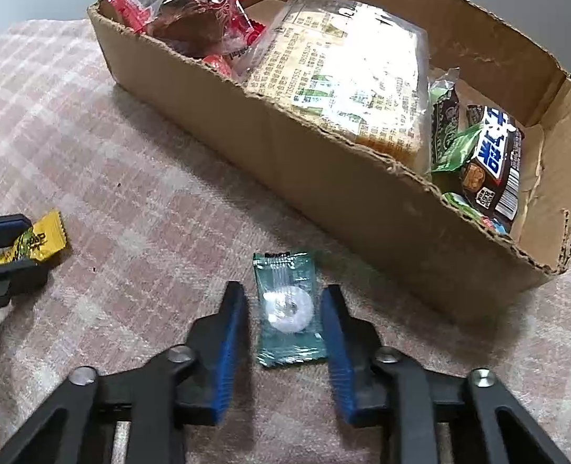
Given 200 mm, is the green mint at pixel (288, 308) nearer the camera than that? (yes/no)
yes
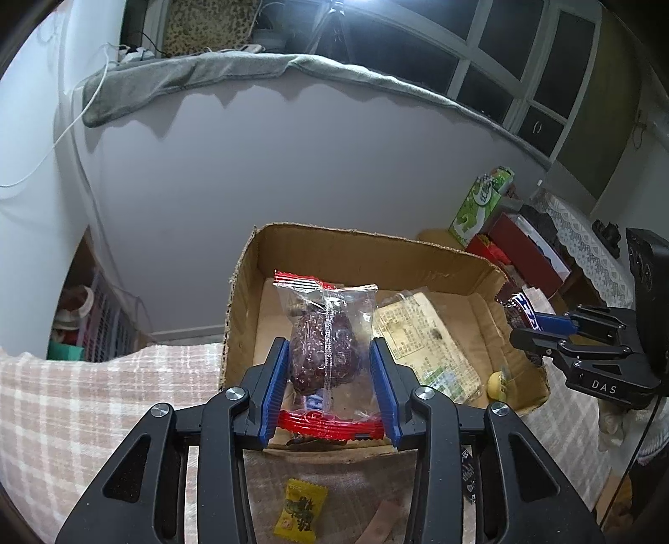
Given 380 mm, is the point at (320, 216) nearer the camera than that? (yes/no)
no
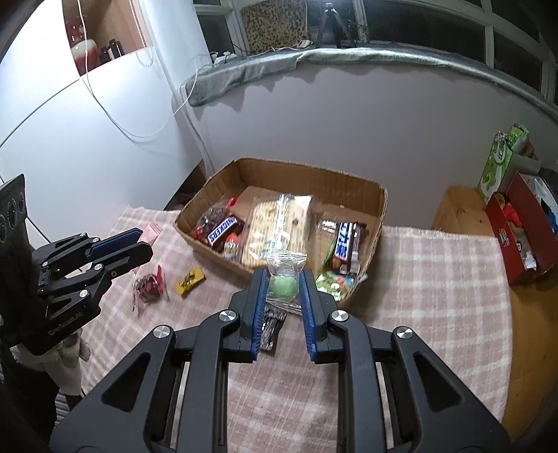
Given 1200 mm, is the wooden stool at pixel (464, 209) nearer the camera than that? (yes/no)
yes
